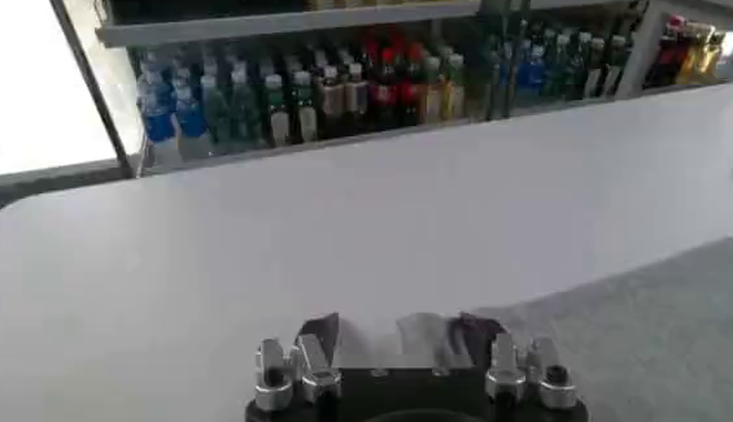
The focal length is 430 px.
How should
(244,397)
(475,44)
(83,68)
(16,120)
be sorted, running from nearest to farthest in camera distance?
(244,397), (83,68), (475,44), (16,120)

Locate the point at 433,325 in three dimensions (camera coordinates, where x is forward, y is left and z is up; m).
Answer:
(0.231, -0.037, -0.062)

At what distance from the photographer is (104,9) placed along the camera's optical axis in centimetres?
92.4

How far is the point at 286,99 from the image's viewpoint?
113.2 cm

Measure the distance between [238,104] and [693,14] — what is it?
1093mm

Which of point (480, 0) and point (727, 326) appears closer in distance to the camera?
point (727, 326)

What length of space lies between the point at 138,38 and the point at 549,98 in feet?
3.748

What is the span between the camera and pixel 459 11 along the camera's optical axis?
42.98 inches

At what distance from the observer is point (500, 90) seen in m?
1.173

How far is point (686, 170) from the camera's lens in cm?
34.8

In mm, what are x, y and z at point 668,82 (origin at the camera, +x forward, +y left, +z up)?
(1477, -1057, 448)

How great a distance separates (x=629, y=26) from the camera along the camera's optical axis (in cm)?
138.4

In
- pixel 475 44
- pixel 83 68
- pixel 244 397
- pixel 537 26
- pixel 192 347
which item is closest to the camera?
pixel 244 397

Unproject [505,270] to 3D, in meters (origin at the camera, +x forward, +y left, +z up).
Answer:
(0.263, -0.086, -0.037)

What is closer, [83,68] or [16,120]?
[83,68]

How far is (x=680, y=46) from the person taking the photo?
4.549ft

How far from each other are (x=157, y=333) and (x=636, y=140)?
414 millimetres

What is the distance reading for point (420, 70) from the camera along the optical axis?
46.01 inches

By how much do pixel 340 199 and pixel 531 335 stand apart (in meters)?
0.164

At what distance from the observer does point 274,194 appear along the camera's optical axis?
32.8 cm

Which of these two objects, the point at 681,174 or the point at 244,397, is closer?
the point at 244,397

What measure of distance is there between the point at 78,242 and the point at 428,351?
24.3cm

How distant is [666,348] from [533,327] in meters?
0.067
